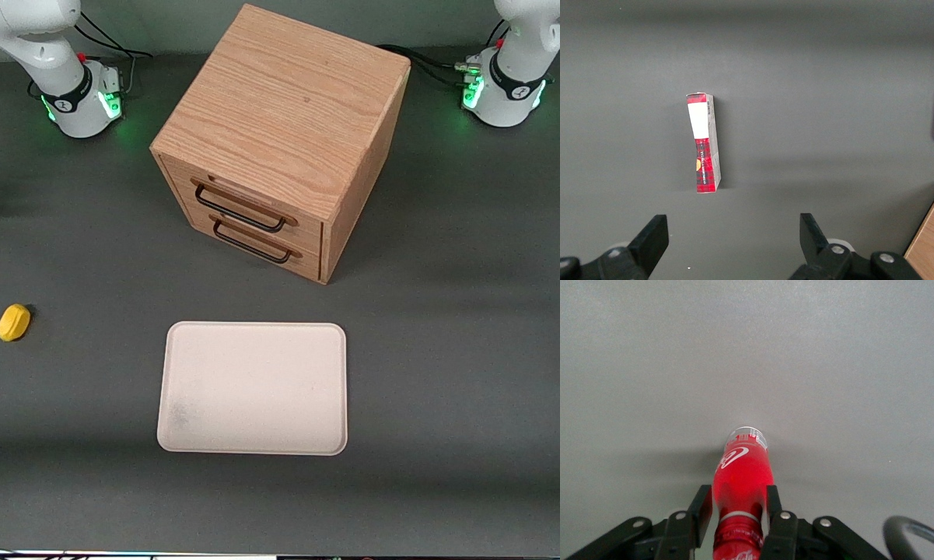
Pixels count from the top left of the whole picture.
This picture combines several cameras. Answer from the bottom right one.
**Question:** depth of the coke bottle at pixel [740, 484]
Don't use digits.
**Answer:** sixteen centimetres

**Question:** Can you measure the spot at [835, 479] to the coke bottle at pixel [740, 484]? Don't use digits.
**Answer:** twenty centimetres

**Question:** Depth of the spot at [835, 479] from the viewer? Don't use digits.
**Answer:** thirty-one centimetres

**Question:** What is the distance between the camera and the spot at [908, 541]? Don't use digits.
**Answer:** thirty-four centimetres

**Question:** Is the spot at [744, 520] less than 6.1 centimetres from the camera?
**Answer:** no

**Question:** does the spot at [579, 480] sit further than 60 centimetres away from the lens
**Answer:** no

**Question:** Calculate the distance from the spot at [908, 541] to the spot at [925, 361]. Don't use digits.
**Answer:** twenty-six centimetres

